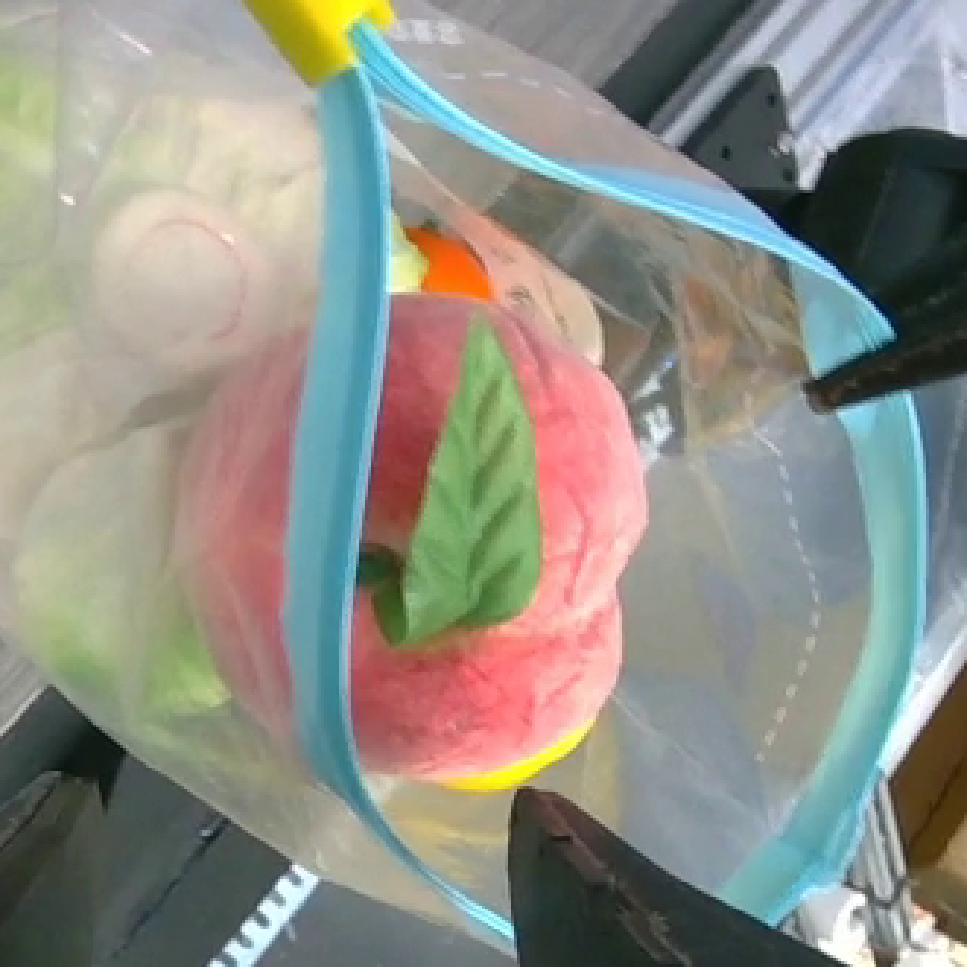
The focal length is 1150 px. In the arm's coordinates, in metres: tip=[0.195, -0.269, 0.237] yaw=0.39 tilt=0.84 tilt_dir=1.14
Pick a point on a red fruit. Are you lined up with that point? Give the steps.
Red fruit: pixel (471, 699)
Where the gripper would land, going straight down: (158, 716)
Offset right in the picture ≈ 0.026 m
Offset up in the picture ≈ 0.009 m
Picture right, in the arm's axes = (cos(yaw), sin(yaw)) = (cos(0.39), sin(0.39)) = (0.925, 0.380)
Picture up, in the arm's axes = (-sin(yaw), cos(yaw)) = (-0.380, 0.925)
Move = offset right × picture right + offset up × picture up = 0.026 × (0.925, 0.380) + 0.009 × (-0.380, 0.925) = (0.021, 0.018) m
New position = tip + move = (0.195, -0.269) + (0.021, 0.018) = (0.216, -0.251) m
Distance to move = √(0.021² + 0.018²) = 0.028 m
Lined up (within 0.02 m)? 0.028 ≥ 0.02, so no
